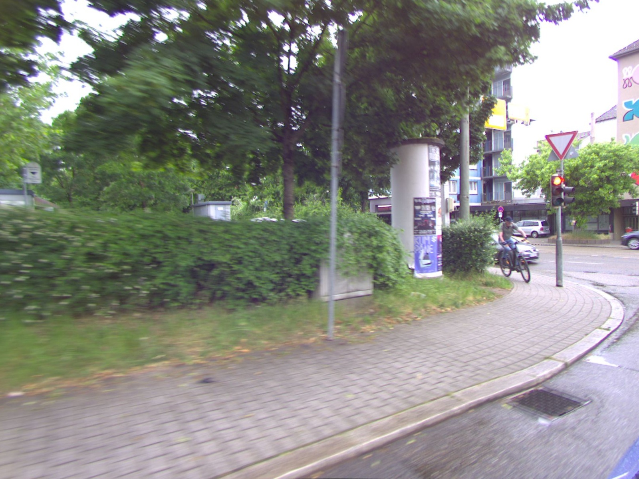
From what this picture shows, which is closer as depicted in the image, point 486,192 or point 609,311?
point 609,311

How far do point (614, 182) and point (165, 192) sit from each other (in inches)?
1273

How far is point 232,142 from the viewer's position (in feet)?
17.9

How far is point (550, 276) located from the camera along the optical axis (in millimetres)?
12877

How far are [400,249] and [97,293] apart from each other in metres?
5.04

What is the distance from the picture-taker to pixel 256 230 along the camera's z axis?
20.1 ft

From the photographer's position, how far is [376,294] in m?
7.01

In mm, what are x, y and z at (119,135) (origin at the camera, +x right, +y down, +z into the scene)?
(-3397, -1716, 6909)

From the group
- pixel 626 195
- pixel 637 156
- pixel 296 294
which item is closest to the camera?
pixel 296 294

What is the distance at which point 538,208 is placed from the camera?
44.4m

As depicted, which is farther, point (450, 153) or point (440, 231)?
point (450, 153)

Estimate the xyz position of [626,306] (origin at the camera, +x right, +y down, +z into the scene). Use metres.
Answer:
(6.36, 1.34, 7.92)

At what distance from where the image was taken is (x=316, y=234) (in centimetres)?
635

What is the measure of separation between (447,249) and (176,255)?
7.77 m

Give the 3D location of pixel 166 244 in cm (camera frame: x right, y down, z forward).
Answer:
(-213, 6, 565)

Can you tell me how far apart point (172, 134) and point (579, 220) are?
32.1m

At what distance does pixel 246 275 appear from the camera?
593 cm

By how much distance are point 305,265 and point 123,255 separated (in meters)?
2.55

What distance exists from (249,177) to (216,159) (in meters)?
1.51

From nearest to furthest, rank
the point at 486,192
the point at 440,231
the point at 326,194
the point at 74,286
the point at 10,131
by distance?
the point at 74,286
the point at 440,231
the point at 10,131
the point at 326,194
the point at 486,192

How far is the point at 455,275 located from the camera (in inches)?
419

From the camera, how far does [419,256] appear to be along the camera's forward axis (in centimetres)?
908
